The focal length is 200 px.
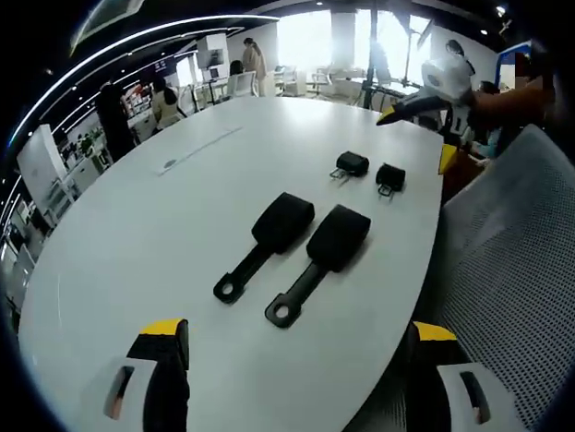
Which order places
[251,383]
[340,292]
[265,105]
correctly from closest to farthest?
[251,383] < [340,292] < [265,105]

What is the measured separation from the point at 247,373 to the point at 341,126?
1.897 ft

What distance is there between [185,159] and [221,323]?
408mm

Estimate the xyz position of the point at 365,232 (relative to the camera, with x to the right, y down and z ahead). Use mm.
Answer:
(89, 18, 209)

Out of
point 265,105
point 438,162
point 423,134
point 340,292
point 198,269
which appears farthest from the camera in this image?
point 265,105

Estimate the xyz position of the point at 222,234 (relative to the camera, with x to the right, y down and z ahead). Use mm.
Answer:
(-86, 24, 250)

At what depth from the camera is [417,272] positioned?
187mm

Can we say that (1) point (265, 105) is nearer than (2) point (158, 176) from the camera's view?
No

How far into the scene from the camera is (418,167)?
13.22 inches

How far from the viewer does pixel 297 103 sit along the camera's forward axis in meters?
0.720

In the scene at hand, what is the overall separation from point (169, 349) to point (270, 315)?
0.122 meters

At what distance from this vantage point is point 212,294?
193 millimetres

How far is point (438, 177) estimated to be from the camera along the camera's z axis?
31.2cm

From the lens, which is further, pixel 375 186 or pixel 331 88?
pixel 331 88

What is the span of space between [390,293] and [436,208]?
0.183 m

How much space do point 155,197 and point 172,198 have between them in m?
0.054

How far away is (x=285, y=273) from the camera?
0.206 meters

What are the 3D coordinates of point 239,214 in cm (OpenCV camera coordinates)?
(-6.8, -0.2, 27.4)

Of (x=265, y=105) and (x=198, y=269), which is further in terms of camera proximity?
(x=265, y=105)

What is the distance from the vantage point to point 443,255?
0.195 meters

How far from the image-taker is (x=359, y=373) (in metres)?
0.125

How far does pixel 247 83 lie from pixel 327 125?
2.263m

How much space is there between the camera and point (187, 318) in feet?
0.568
